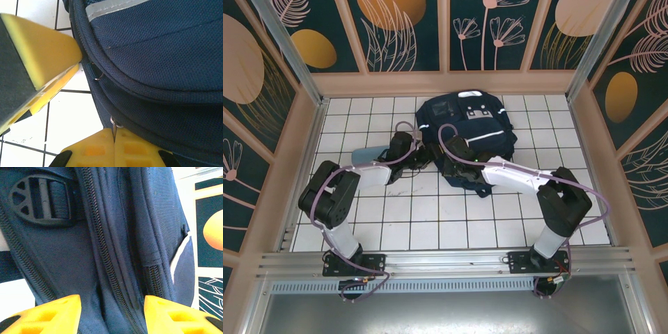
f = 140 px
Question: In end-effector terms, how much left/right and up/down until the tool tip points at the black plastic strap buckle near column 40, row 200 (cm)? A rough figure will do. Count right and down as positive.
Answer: (-5, -6)

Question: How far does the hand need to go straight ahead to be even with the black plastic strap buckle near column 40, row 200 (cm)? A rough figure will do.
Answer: 3

